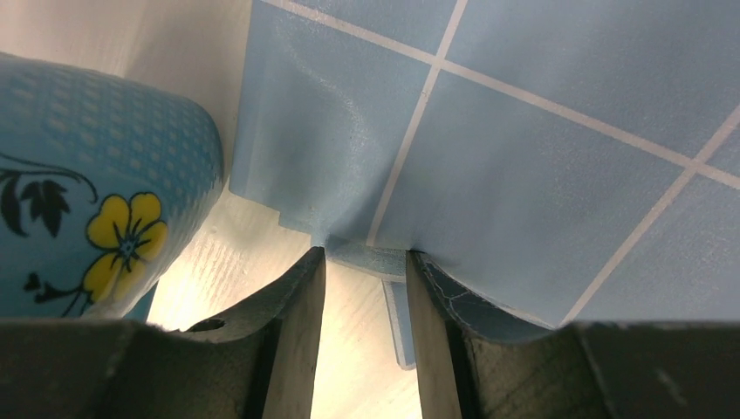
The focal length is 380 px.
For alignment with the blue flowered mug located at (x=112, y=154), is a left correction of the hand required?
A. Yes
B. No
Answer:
A
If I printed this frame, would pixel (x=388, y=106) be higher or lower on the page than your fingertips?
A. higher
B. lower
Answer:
A
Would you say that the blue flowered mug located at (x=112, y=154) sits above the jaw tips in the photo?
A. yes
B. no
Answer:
A
